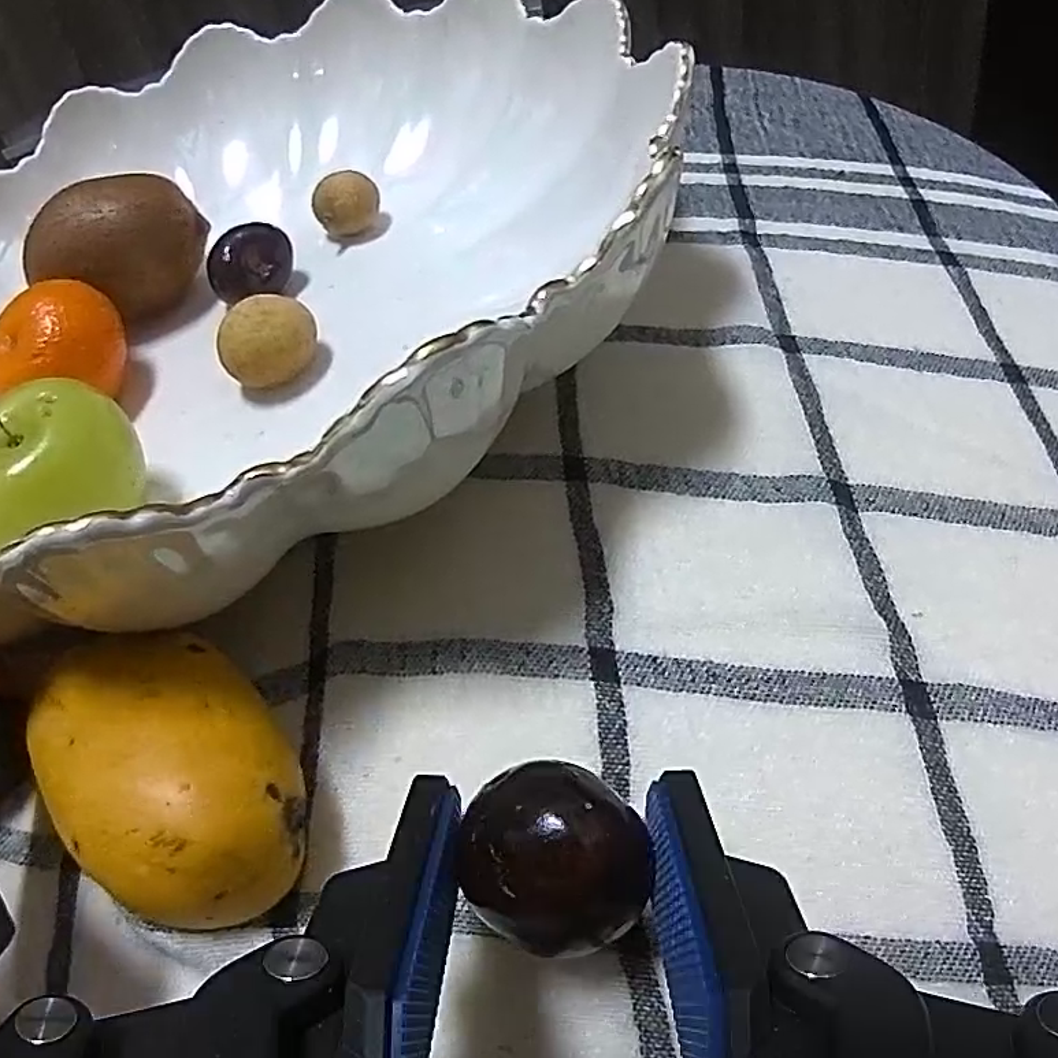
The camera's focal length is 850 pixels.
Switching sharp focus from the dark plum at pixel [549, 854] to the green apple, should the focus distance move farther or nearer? Farther.
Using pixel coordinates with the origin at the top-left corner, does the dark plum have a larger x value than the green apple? Yes.
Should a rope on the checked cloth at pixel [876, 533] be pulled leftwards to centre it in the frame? Yes.
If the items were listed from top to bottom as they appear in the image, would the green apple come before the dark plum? Yes.
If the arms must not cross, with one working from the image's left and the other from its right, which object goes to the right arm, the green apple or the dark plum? The dark plum.
